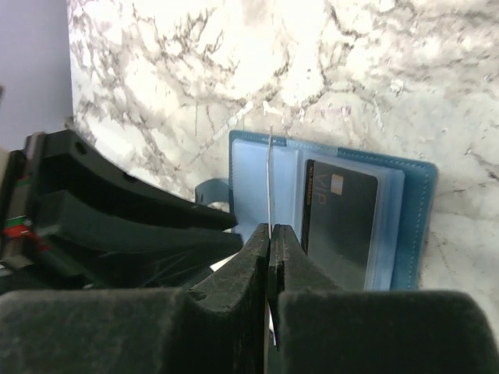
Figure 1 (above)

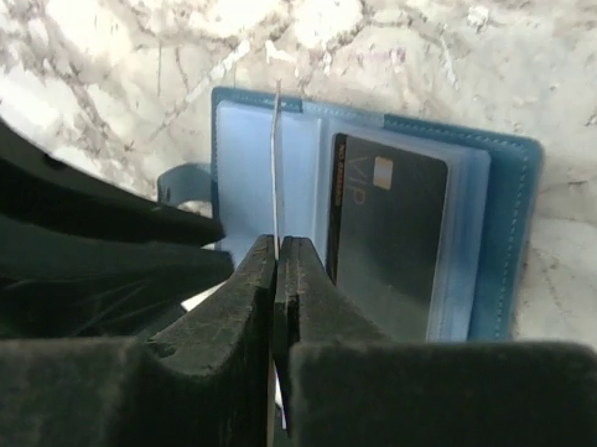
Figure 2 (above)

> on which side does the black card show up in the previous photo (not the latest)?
right
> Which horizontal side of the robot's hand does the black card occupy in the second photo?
right
